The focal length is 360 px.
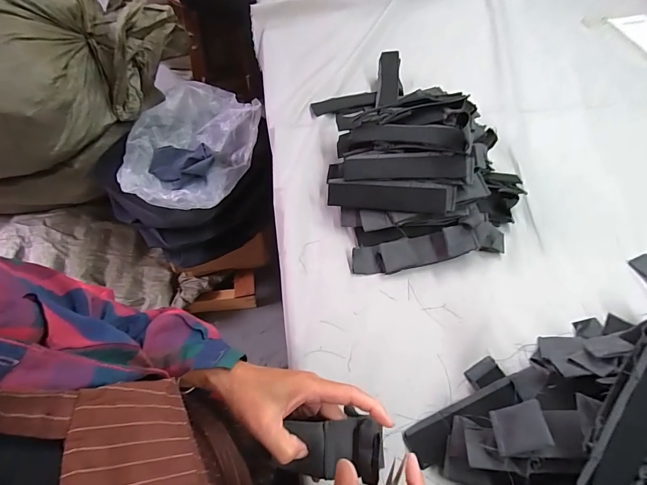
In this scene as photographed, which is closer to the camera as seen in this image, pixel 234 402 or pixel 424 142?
pixel 234 402

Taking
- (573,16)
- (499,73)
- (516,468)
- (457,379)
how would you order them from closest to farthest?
(516,468)
(457,379)
(499,73)
(573,16)

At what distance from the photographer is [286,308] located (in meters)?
0.537

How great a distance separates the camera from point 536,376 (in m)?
0.471

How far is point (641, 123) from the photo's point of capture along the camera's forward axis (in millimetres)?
739

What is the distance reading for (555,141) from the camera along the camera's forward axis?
0.739 metres

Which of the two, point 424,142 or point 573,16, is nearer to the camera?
point 424,142

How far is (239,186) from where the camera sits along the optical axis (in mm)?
990

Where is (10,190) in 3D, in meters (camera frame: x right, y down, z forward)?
(-0.946, -0.158, 1.091)

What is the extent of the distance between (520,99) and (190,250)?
884 mm

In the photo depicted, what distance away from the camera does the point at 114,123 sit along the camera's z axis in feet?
3.712

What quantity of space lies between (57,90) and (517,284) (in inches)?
44.74

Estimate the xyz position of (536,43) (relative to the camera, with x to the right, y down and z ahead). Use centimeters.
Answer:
(55.9, -52.2, 94.5)

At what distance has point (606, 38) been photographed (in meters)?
1.001

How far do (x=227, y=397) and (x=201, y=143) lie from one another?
87.9 cm

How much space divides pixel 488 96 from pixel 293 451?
82.5 centimetres

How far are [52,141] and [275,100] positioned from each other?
626 mm

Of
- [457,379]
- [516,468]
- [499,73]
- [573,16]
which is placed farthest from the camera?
[573,16]

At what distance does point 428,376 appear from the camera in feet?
1.583

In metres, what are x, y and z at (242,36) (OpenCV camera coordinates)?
(-0.352, -0.892, 1.561)

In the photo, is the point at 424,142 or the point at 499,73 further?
the point at 499,73

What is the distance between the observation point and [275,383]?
31.6cm

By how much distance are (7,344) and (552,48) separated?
1.187m
